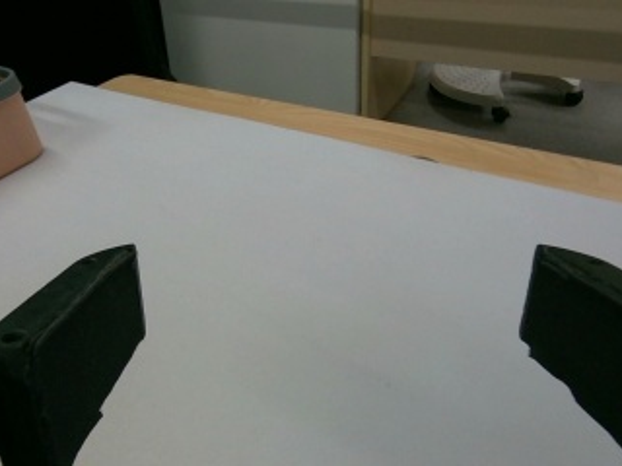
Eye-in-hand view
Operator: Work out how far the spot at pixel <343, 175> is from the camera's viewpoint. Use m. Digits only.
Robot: 0.40
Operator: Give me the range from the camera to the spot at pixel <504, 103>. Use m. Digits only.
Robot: 1.67
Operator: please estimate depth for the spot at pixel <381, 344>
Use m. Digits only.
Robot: 0.26
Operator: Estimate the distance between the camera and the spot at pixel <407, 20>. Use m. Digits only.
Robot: 1.35
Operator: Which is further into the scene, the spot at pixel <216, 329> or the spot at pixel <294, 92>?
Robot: spot at pixel <294, 92>
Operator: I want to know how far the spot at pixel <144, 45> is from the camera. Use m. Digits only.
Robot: 1.45
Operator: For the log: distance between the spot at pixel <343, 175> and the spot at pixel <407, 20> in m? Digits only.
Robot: 1.17
